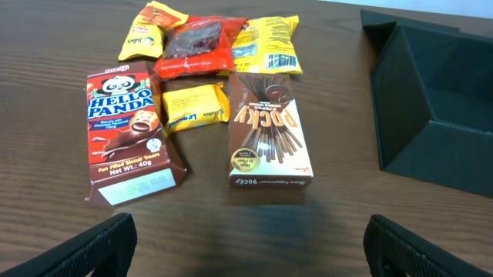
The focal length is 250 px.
Give the two-axis move, ignoring depth, that centers the gripper on the red snack packet seen at (197, 54).
(A) left: 63 mm; up: 30 mm (B) left: 63 mm; down: 30 mm (C) right: 63 mm; up: 30 mm (D) right: 63 mm; down: 30 mm
A
gripper to the yellow packet seen at (196, 105): go left or go right?
(A) left (B) right
A
What distance separates the yellow packet seen at (196, 105) from the camera?
(A) 75 mm (B) 502 mm (C) 141 mm (D) 266 mm
D
How much reach is still needed along the approach axis to get level with the red snack packet seen at (197, 54)?
(A) 252 mm (B) 492 mm (C) 962 mm
A
